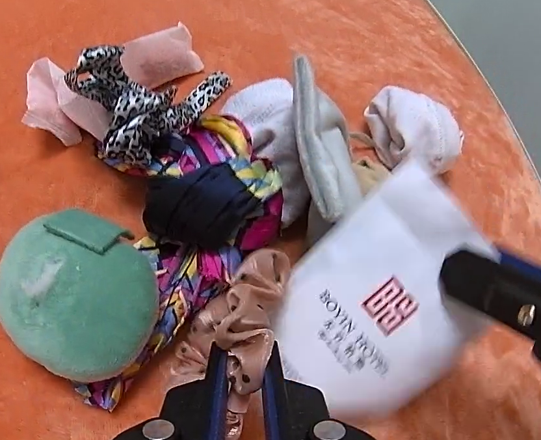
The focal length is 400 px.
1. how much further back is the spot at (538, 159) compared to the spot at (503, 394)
roughly 92.4cm
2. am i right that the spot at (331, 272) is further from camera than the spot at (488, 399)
no
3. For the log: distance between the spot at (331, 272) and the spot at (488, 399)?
roughly 13.7cm
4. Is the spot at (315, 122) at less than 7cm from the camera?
no
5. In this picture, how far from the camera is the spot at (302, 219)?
roughly 21.1cm
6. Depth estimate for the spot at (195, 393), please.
roughly 9.2cm
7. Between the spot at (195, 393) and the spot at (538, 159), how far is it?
roughly 139.6cm
